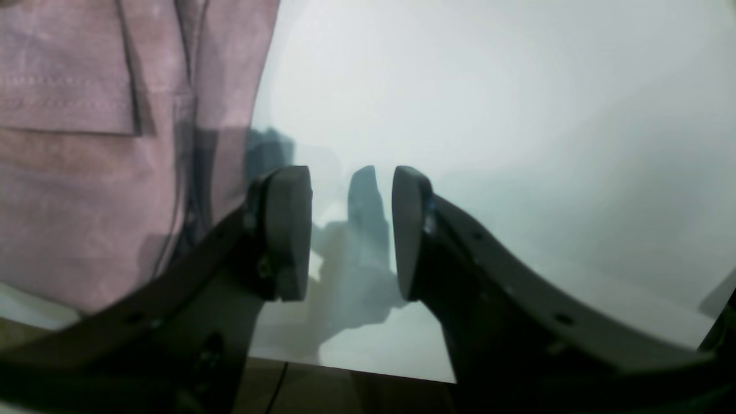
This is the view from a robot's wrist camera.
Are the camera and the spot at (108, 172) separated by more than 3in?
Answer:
Yes.
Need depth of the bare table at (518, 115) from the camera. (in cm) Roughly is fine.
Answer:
14cm.
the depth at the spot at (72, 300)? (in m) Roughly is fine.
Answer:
0.13m.
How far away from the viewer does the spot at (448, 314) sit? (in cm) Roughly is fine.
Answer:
8cm.
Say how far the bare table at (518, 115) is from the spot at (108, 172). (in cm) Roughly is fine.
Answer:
17cm.
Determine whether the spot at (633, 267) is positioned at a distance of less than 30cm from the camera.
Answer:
Yes.
